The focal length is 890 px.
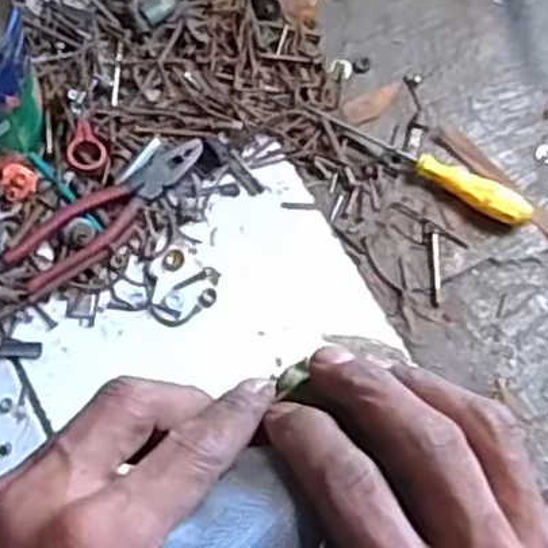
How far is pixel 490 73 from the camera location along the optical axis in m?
0.868

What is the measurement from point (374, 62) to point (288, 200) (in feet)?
0.579

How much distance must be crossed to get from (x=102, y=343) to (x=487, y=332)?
32.8 cm

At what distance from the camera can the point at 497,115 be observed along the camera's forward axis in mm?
852

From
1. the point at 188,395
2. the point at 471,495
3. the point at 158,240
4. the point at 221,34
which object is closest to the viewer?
the point at 471,495

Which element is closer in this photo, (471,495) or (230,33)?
(471,495)

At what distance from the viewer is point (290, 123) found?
0.815 m

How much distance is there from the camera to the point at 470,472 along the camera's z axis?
26.7 centimetres

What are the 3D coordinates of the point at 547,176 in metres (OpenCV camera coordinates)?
(0.248, -0.089, 0.834)

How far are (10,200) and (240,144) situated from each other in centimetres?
20.9

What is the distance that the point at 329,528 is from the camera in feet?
0.874

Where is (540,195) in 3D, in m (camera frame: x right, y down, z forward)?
(0.241, -0.072, 0.830)

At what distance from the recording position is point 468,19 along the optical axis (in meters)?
0.887

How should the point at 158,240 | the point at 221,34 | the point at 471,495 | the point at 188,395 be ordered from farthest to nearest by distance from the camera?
the point at 221,34
the point at 158,240
the point at 188,395
the point at 471,495

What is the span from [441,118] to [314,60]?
0.132 m

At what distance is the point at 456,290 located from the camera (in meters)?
0.787

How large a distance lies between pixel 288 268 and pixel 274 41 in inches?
9.16

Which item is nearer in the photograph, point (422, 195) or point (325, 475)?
point (325, 475)

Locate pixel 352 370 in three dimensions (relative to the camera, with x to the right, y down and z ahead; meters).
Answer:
(0.025, 0.031, 0.292)

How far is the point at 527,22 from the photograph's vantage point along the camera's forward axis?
892mm

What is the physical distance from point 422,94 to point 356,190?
0.405ft

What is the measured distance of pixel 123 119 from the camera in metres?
0.784
